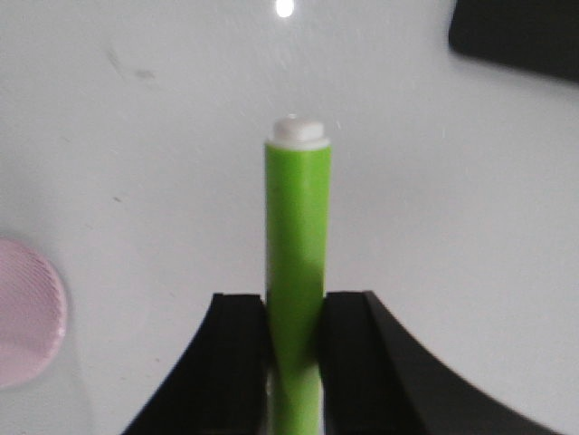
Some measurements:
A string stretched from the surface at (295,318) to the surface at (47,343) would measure 190 millimetres.
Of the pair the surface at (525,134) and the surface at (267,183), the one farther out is the surface at (525,134).
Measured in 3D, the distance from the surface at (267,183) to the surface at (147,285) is 162 millimetres.
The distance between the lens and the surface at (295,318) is 104 millimetres.
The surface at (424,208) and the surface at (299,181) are 143 millimetres apart.
